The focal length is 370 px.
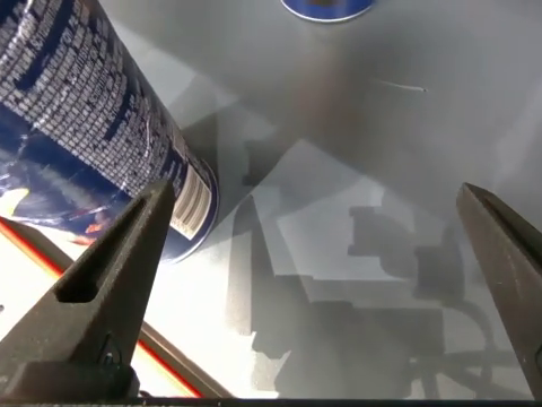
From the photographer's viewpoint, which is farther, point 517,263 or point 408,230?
point 408,230

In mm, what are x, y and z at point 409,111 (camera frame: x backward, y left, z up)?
(-190, -73, 49)

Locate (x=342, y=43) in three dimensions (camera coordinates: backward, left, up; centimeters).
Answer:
(-21.1, -4.2, 9.3)

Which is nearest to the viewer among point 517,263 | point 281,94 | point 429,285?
point 517,263

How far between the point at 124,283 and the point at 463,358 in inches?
5.40

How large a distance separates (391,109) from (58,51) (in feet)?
0.513

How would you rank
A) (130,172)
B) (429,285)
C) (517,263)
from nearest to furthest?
1. (517,263)
2. (130,172)
3. (429,285)

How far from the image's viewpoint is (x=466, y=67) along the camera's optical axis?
0.196m

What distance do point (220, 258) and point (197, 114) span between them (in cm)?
8.5

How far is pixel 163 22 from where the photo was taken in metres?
0.238

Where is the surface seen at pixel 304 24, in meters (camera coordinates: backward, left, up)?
(-0.219, -0.020, 0.108)

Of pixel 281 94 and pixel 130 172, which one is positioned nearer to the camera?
pixel 130 172

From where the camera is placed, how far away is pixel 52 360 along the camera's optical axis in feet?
0.211

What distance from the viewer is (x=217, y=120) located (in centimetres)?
21.0

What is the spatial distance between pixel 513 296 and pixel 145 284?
0.093 metres

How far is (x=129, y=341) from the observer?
88 mm

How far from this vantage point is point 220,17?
0.767ft

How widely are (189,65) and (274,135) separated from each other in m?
0.074

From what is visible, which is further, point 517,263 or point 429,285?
point 429,285

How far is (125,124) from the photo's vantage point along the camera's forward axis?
11.0 centimetres

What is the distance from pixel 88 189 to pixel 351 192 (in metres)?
0.116

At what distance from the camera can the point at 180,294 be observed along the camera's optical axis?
0.181m

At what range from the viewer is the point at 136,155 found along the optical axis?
119 mm
